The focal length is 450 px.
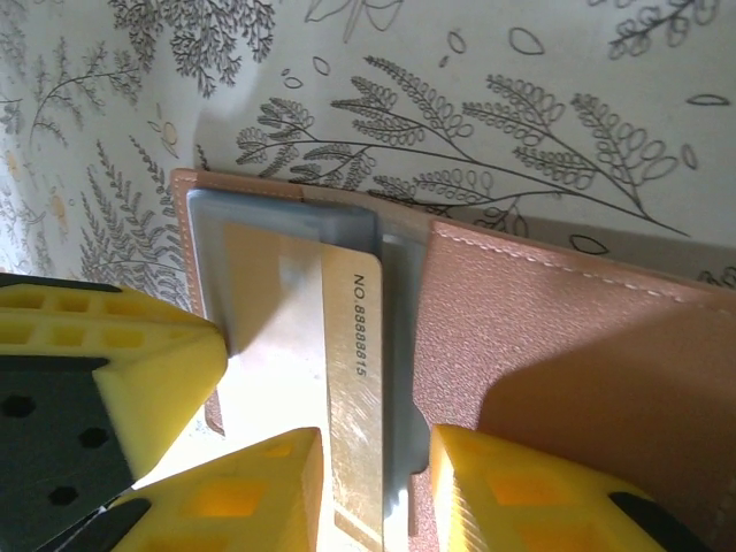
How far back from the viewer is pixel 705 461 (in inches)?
2.63

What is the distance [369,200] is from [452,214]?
0.020 meters

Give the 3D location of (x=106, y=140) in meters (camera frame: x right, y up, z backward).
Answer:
(-0.106, 0.054, -0.179)

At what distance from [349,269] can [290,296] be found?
0.023 metres

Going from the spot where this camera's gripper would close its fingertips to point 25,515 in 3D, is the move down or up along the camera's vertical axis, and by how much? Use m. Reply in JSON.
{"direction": "down", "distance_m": 0.021}

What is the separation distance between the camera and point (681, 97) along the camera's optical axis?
0.066 m

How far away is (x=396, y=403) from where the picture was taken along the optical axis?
0.104m

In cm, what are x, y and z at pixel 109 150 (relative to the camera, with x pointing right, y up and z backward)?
(-10.5, 5.0, -17.9)

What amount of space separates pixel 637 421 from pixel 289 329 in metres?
0.078

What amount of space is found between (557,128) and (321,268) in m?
0.055

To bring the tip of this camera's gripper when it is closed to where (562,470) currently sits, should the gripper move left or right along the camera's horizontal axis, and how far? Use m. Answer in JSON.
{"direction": "right", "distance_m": 0.029}

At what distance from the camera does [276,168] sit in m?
0.124

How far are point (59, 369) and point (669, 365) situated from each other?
118mm

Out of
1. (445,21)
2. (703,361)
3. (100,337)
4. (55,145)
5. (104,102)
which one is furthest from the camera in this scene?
(55,145)

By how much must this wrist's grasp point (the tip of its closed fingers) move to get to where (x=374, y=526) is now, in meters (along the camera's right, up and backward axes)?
(0.000, -0.030, -0.024)

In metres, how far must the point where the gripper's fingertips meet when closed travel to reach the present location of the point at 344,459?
0.027

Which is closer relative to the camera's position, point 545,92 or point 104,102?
point 545,92

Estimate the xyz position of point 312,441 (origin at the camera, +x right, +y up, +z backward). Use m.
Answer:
(-0.011, -0.030, -0.082)

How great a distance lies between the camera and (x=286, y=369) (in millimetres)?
121

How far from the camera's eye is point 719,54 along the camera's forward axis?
0.062m

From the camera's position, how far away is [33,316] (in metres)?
0.112

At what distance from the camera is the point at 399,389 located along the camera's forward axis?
4.04 inches

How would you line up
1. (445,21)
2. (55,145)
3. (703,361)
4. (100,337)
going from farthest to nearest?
(55,145) > (100,337) > (445,21) > (703,361)

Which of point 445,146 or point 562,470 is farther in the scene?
point 445,146

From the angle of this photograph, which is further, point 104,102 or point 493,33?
point 104,102

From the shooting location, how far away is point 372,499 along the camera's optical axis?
0.113 meters

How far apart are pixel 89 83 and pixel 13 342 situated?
0.379 feet
